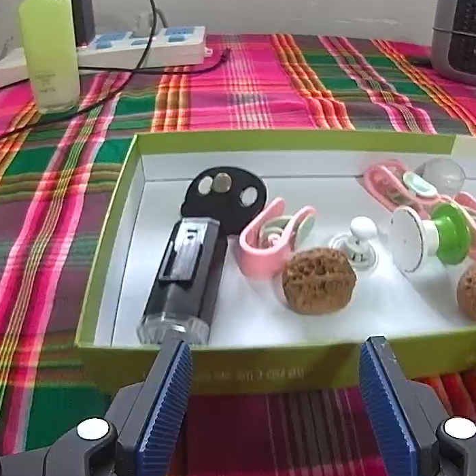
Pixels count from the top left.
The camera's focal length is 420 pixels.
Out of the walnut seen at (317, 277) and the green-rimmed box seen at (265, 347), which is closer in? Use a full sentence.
The nearer to the camera, of the walnut seen at (317, 277) and the green-rimmed box seen at (265, 347), is the green-rimmed box.

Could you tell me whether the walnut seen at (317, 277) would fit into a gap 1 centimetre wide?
No.

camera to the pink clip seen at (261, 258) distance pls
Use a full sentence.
The pink clip seen at (261, 258) lies at roughly 19.2 centimetres from the camera.

